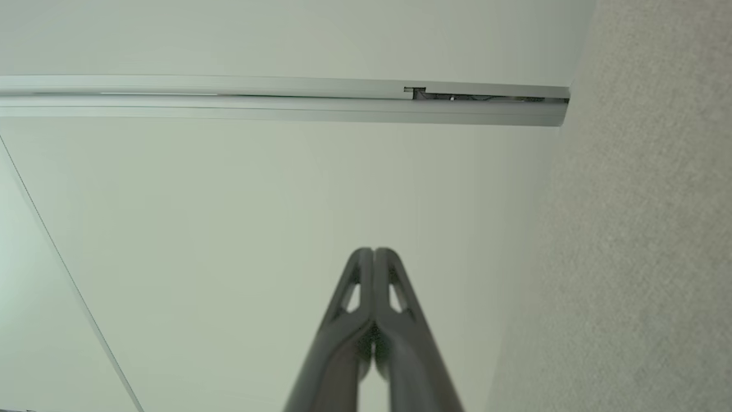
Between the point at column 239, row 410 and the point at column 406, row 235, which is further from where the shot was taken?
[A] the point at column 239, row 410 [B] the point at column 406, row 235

A

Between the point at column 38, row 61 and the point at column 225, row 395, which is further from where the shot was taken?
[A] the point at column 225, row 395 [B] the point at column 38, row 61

A

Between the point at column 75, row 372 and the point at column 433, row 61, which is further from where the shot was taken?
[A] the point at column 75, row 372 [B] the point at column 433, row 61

A

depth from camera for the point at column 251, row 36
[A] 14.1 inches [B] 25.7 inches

B

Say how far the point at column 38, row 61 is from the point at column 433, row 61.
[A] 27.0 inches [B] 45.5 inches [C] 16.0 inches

A

